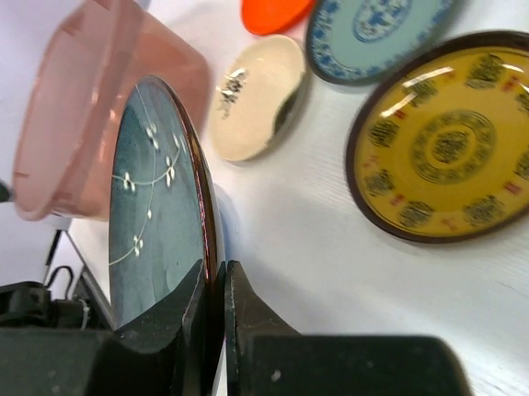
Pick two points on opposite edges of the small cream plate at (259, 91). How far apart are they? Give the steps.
Real span ≈ 15.0 cm
Edge pixels: (217, 151), (297, 45)
Apparent span = √((297 − 217)² + (151 − 45)²) = 133 px
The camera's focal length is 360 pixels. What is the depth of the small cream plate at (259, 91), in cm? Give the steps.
Distance from the camera = focal length × real span ÷ apparent span = 360 × 15.0 ÷ 133 = 40.6 cm
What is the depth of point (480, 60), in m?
0.25
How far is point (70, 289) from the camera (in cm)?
75.0
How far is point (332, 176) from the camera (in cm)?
33.0
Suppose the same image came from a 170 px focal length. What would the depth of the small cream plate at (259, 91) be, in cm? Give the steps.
Distance from the camera = focal length × real span ÷ apparent span = 170 × 15.0 ÷ 133 = 19.2 cm
